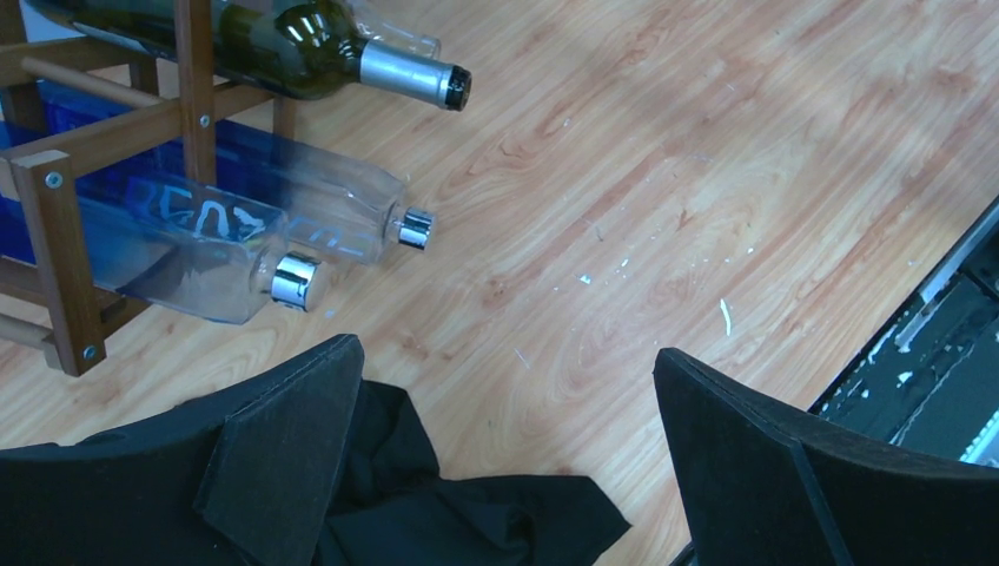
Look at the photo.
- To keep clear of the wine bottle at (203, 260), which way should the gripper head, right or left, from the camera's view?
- Right.
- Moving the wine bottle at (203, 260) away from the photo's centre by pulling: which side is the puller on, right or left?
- Left.
